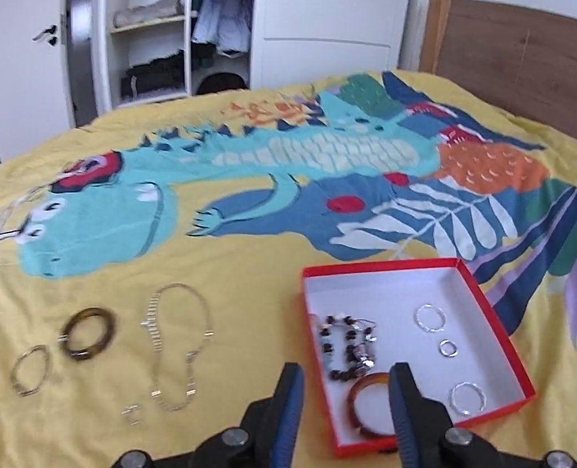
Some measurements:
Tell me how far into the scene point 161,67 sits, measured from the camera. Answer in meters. It's roughly 1.426 m from the lens.
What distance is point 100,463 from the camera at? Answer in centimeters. Looks like 22.9 cm.
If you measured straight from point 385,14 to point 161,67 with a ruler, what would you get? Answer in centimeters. Around 108.3 cm.
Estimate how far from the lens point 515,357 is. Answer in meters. 0.278 m or so.
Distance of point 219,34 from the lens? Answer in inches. The depth is 52.0 in.
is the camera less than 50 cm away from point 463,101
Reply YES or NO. NO
